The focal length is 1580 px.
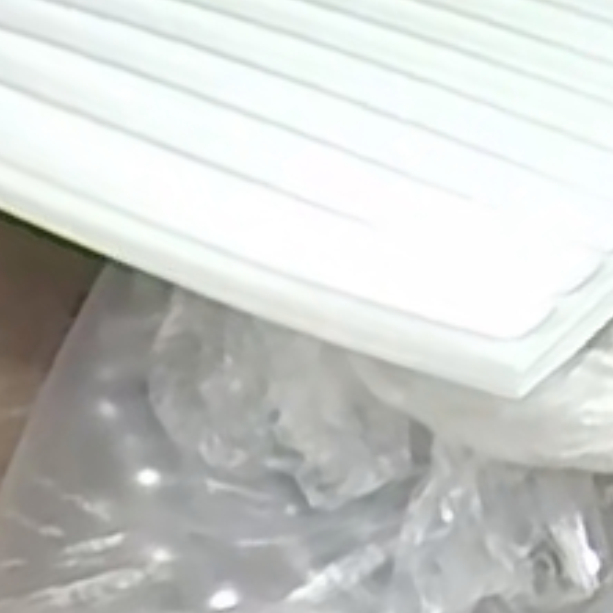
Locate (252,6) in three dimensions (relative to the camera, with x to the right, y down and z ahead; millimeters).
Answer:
(-22, -124, 652)

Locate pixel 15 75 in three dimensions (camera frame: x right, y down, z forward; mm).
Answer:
(-116, -92, 628)

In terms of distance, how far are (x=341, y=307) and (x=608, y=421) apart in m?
0.092

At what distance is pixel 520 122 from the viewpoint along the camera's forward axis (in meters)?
0.579

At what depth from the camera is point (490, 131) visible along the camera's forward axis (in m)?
0.574

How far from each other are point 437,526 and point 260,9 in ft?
0.808

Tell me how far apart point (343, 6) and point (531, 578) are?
0.259 metres

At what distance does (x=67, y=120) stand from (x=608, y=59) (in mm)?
211

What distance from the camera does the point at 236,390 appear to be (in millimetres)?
552

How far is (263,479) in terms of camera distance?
1.819 feet

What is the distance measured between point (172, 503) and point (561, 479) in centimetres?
14.1

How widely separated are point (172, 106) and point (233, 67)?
3.3 centimetres

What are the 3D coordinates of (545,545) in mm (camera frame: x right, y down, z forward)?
(77, 77, 508)

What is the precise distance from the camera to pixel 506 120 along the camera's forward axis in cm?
58.1

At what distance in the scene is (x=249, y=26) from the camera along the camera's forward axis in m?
0.639

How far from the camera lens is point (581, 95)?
1.944 ft

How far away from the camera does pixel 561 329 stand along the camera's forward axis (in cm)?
47.2

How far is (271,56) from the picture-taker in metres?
0.619
